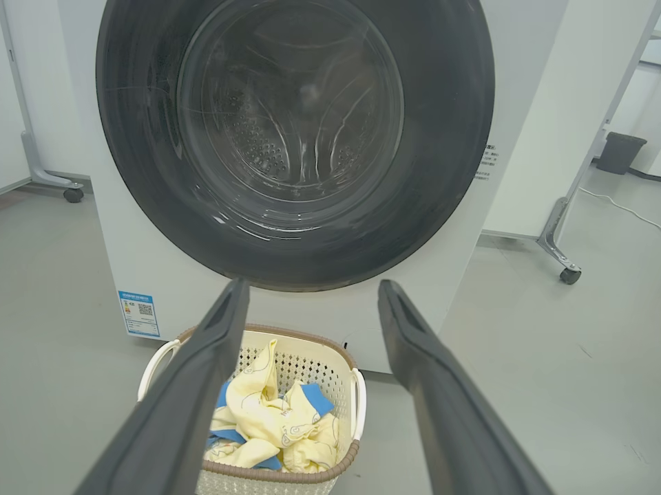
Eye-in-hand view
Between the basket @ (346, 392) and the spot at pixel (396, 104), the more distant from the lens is the basket @ (346, 392).
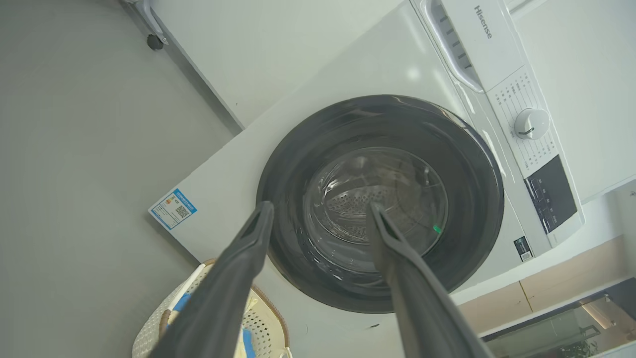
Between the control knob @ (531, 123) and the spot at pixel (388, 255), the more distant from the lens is the control knob @ (531, 123).
